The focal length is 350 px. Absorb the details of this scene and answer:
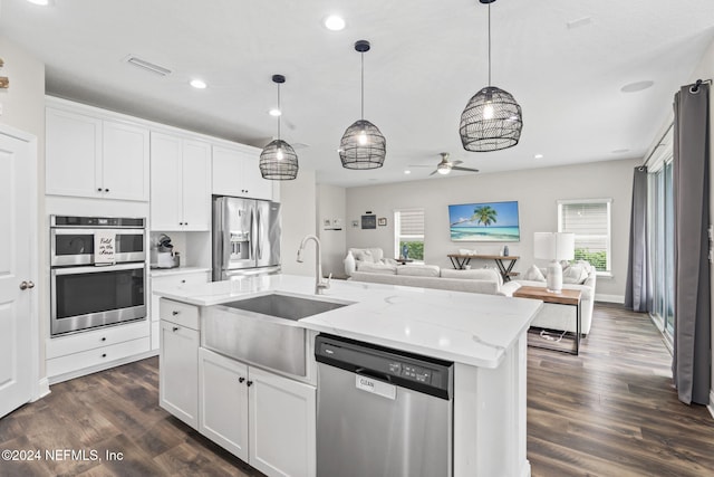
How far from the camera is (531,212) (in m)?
7.45

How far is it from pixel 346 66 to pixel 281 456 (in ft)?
9.05

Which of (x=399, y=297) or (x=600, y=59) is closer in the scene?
(x=399, y=297)

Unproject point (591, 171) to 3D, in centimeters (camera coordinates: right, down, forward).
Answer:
(456, -130, 679)

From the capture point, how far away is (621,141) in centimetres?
519

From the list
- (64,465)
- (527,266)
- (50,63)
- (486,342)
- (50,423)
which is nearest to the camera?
(486,342)

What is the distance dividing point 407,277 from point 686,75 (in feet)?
10.5

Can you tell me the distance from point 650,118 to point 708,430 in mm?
3546

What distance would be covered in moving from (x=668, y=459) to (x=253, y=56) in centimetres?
380

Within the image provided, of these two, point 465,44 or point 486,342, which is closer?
point 486,342

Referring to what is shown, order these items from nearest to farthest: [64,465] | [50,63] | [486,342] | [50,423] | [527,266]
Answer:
[486,342] < [64,465] < [50,423] < [50,63] < [527,266]

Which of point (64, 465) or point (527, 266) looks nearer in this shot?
point (64, 465)

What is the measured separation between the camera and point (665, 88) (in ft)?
11.0

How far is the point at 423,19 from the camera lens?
88.6 inches

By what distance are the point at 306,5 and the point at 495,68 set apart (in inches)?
65.8

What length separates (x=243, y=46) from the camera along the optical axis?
2572mm

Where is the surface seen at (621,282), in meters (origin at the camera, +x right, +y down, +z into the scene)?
(5.01, 0.82, 6.61)

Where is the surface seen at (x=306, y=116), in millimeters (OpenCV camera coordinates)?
(-602, -1441, 4145)

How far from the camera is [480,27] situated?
2336mm

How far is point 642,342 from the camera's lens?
13.5 ft

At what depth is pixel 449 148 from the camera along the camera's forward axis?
5.68 metres

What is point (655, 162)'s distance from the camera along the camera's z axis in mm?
5000

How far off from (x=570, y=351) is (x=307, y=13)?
406 centimetres
